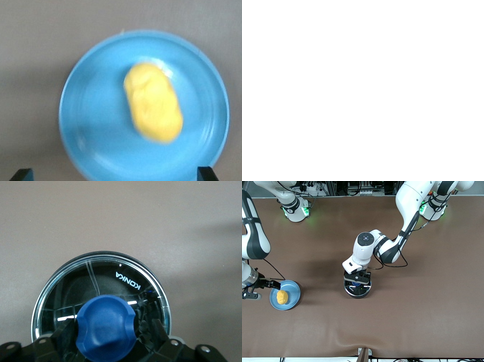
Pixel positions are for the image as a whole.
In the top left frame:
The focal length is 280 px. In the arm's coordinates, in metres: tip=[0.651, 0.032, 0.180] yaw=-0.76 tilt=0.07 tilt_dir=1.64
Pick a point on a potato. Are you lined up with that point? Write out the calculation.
Potato: at (152, 103)
Spot straight below the gripper: (130, 117)
Error right in the picture ≈ 0.025 m
Error up in the picture ≈ 0.017 m
Picture right, in the arm's axes = (cos(yaw), sin(yaw)) = (cos(-0.76), sin(-0.76)) = (0.725, -0.689)
Picture up, in the arm's axes = (-sin(yaw), cos(yaw)) = (0.689, 0.725)
Move = error right × picture right + error up × picture up = 0.025 × (0.725, -0.689) + 0.017 × (0.689, 0.725) = (0.030, -0.005) m
Target = tip + move = (0.651, 0.032) + (0.030, -0.005) = (0.681, 0.027) m
Distance to move = √(0.030² + (-0.005)²) = 0.030 m
Lined up (within 0.02 m)? 0.030 ≥ 0.02, so no
